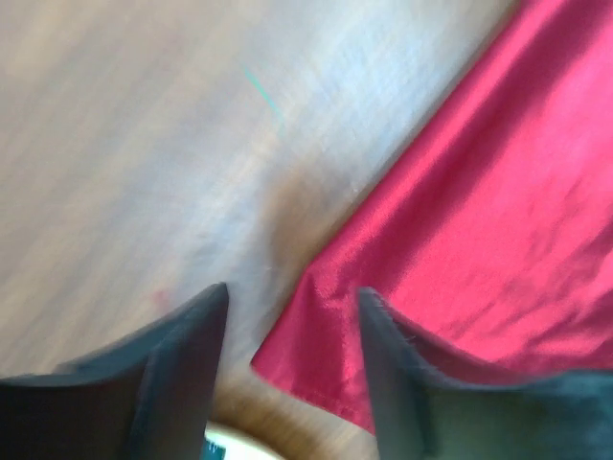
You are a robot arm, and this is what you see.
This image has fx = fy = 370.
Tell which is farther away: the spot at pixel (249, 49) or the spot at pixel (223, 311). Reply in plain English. Probably the spot at pixel (249, 49).
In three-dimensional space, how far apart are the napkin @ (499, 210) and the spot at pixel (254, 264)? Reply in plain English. Roughly 139 millimeters in a straight line.
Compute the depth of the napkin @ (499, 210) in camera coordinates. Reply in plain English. Close to 204 millimeters.
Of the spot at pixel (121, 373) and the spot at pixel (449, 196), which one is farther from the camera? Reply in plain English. That would be the spot at pixel (449, 196).
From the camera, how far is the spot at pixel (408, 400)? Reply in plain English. Approximately 78 millimeters.
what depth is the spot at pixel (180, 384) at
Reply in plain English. Maybe 96 millimeters.
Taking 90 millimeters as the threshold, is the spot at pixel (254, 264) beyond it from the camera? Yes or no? yes
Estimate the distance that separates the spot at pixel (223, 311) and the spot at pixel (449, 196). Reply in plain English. Around 133 millimeters.
